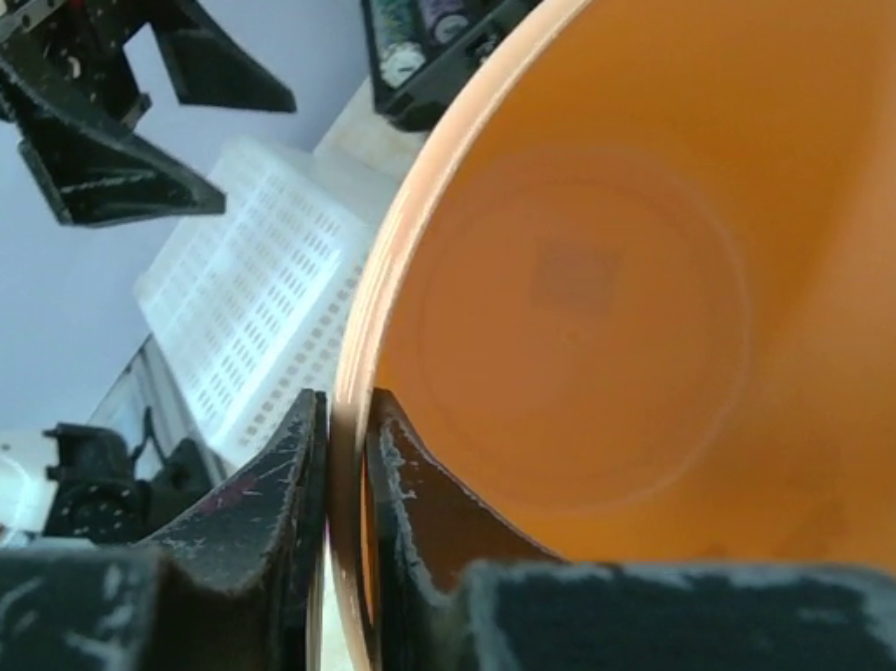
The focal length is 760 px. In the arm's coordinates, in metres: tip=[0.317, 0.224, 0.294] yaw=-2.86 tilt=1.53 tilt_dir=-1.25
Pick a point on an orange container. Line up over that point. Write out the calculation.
Orange container: pixel (727, 332)
Spot straight below the gripper: (537, 503)
Gap right in the image ~ 0.050 m
Gap up in the image ~ 0.040 m
Image right, in the arm's axes = (cos(yaw), sin(yaw)) = (cos(-2.86), sin(-2.86)) = (-0.961, -0.278)
Image up, in the arm's axes = (-sin(yaw), cos(yaw)) = (0.278, -0.961)
Move = gap right * image right + gap up * image up = 0.050 * (-0.961, -0.278) + 0.040 * (0.278, -0.961) = (-0.037, -0.052) m
Goal = tip + move = (0.317, 0.224) + (-0.037, -0.052) = (0.280, 0.172) m
Distance to move = sqrt((-0.037)**2 + (-0.052)**2) = 0.064 m
Lined up before moving (within 0.02 m)? 0.064 >= 0.02, so no
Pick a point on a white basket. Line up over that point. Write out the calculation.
White basket: pixel (244, 288)
Spot straight below the gripper: (537, 503)
Gap right in the image ~ -0.289 m
Gap up in the image ~ 0.285 m
Image right, in the arm's axes = (cos(yaw), sin(yaw)) = (cos(-2.86), sin(-2.86)) = (-0.961, -0.278)
Image up, in the arm's axes = (-sin(yaw), cos(yaw)) = (0.278, -0.961)
Move = gap right * image right + gap up * image up = -0.289 * (-0.961, -0.278) + 0.285 * (0.278, -0.961) = (0.357, -0.194) m
Goal = tip + move = (0.317, 0.224) + (0.357, -0.194) = (0.674, 0.030) m
Distance to move = sqrt(0.357**2 + (-0.194)**2) = 0.406 m
Lined up before moving (within 0.02 m)? 0.406 >= 0.02, so no
